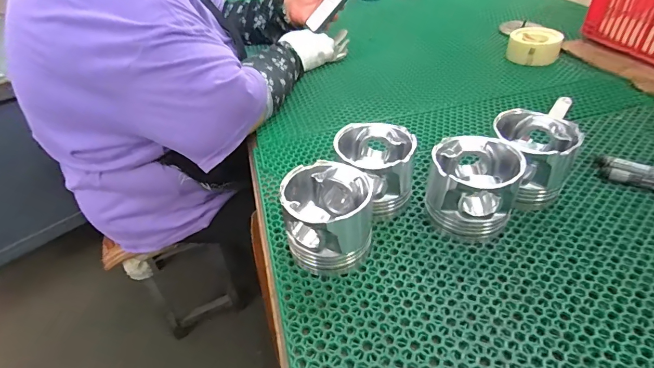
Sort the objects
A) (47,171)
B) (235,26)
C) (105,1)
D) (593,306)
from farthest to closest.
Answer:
(47,171) > (235,26) > (105,1) > (593,306)

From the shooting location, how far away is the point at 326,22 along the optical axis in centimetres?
81.0

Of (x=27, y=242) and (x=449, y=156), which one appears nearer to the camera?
(x=449, y=156)

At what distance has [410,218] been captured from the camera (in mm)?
464

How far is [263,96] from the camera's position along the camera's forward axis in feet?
1.951

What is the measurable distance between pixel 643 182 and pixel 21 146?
53.18 inches

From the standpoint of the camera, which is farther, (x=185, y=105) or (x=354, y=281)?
(x=185, y=105)

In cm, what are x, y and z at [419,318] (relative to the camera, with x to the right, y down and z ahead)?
(8.9, 13.0, 36.5)

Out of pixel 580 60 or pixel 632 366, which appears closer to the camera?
pixel 632 366

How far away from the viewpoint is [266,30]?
2.958 feet

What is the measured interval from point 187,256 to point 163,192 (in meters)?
0.620

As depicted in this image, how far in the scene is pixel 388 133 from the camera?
471mm

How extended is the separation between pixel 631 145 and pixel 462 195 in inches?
13.09

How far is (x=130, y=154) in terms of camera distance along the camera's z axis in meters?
0.687

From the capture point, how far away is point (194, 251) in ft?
4.294

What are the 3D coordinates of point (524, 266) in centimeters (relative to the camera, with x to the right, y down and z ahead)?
(20.9, 8.8, 39.9)

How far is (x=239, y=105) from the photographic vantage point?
57.9cm

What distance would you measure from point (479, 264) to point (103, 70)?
0.583 metres

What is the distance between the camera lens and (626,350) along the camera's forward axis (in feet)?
1.070

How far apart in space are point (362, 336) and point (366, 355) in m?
0.018

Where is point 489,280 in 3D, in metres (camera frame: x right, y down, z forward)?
(0.169, 0.100, 0.390)

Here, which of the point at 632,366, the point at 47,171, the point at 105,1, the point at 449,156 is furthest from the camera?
the point at 47,171

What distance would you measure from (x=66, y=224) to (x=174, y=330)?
1.619 feet
